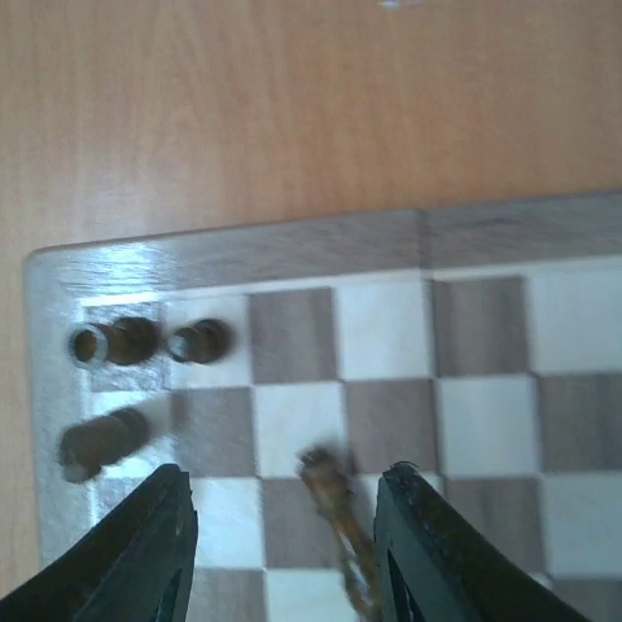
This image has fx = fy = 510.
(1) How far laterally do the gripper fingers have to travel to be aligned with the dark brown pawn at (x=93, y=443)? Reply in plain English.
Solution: For the fingers to line up with the dark brown pawn at (x=93, y=443), the hand should shift 5.5 cm left.
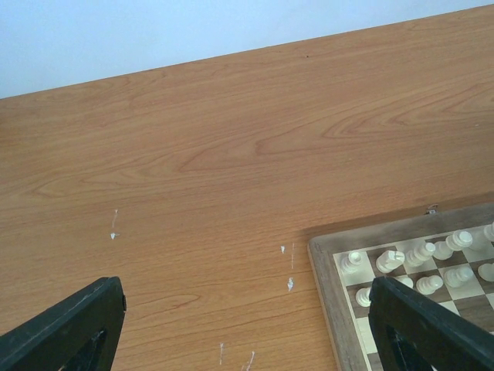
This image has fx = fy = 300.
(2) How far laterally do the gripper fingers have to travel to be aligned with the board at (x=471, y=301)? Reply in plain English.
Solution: For the fingers to line up with the board at (x=471, y=301), the hand should shift 20.8 cm right.
